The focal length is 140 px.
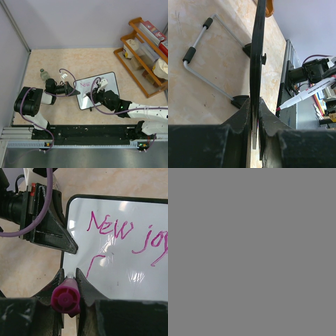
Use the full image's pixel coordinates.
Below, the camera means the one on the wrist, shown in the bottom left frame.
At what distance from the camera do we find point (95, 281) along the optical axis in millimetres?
234

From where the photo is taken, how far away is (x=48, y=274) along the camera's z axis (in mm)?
344

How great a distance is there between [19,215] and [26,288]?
19.3 cm

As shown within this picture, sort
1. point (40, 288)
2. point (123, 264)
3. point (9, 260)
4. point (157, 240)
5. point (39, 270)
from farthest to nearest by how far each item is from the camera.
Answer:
point (9, 260) > point (39, 270) > point (40, 288) > point (123, 264) > point (157, 240)

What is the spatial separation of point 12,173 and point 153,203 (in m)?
0.611

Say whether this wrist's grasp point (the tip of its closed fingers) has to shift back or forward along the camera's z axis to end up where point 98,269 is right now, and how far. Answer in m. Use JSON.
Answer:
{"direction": "forward", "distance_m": 0.080}

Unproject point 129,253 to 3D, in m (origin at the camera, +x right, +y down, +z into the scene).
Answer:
(0.065, 0.002, 0.203)

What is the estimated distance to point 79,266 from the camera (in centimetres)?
24.3

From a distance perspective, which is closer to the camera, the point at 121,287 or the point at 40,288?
the point at 121,287

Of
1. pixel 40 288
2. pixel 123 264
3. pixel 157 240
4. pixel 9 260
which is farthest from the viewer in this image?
pixel 9 260

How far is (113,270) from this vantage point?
0.217 m

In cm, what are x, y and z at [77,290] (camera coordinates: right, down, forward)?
(-0.3, 2.1, 7.4)

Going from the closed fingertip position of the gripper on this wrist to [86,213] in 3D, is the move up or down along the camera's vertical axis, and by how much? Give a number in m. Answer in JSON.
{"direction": "up", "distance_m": 0.084}

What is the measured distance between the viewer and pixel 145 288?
199 mm

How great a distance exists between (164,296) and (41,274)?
270 mm

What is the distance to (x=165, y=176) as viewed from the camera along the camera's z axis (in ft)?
1.207

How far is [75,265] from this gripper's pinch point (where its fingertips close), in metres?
0.098

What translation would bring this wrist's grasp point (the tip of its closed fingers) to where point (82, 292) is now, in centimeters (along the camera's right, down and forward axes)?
(1.2, 0.4, -6.2)

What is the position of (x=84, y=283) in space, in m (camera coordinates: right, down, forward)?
(0.000, 0.023, 0.103)

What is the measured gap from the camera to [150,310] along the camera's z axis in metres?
0.035

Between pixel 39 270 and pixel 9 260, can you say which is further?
pixel 9 260

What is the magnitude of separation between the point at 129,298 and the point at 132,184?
12.64 inches

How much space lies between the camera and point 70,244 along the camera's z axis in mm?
235

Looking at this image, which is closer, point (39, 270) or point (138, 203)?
point (138, 203)

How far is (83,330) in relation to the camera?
0.221 feet

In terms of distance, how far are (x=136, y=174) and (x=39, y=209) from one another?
1.049ft

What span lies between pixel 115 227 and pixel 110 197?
44mm
